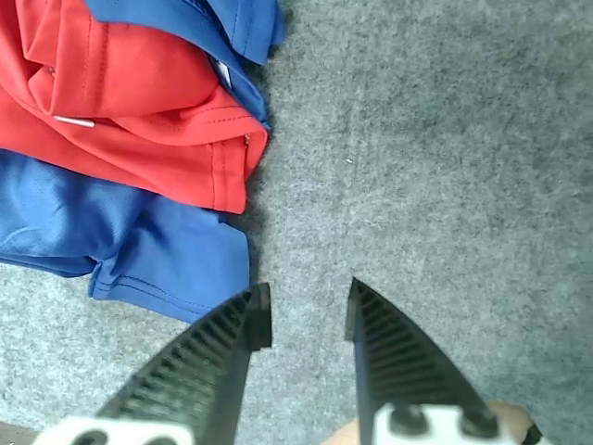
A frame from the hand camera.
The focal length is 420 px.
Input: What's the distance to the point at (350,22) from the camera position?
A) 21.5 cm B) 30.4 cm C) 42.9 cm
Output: A)
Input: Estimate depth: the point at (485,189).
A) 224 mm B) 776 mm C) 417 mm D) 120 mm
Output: A)
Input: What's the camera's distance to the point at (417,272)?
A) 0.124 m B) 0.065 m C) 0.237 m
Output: C)
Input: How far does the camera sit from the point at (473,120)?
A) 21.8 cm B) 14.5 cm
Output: A)
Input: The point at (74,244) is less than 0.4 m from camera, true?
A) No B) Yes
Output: B)
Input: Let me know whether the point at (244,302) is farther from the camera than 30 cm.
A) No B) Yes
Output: A)
